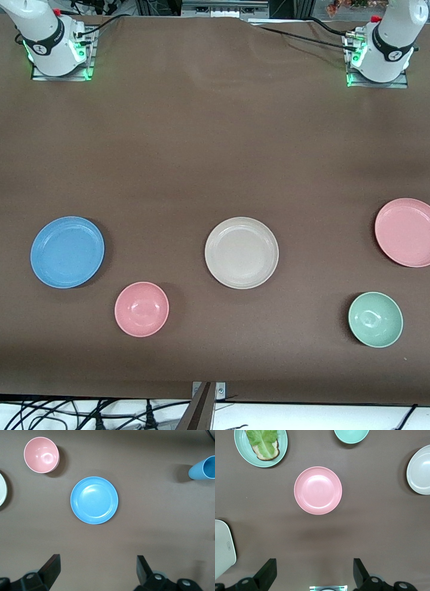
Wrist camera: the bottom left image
(1) Is 80 centimeters more than the distance from the fingertips to the light blue plate at column 94, row 500?
Solution: yes
